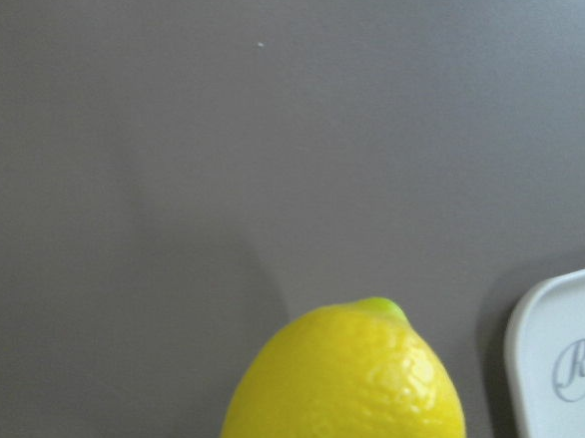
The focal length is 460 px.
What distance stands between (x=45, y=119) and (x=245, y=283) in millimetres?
100

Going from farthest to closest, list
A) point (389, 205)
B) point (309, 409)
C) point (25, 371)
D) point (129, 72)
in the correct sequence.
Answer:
point (389, 205) → point (129, 72) → point (25, 371) → point (309, 409)

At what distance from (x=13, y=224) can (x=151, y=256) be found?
0.051 m

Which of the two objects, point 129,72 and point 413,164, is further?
point 413,164

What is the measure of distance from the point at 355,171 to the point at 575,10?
0.534ft

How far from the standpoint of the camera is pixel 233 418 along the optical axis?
11.7cm

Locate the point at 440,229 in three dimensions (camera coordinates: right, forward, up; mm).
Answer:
(69, 217, -5)

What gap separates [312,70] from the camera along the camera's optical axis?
8.24 inches

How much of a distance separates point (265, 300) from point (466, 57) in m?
0.156

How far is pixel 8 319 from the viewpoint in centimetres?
16.7

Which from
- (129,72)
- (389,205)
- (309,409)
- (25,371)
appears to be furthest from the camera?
(389,205)

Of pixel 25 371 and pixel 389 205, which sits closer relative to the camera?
pixel 25 371

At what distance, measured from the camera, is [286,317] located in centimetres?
19.4

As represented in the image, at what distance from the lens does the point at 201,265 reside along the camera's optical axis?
0.187 metres

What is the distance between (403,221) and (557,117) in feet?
0.351

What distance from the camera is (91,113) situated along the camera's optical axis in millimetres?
182

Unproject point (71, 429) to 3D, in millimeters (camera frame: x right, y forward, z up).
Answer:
(-80, 168, -77)

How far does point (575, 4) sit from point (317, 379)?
0.854 ft

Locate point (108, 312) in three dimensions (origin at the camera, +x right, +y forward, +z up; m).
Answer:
(-0.070, 0.176, -0.036)

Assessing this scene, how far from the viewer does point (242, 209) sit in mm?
194

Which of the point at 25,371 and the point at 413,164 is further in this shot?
the point at 413,164

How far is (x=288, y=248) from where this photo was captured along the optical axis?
0.197m

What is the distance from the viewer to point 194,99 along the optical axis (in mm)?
194
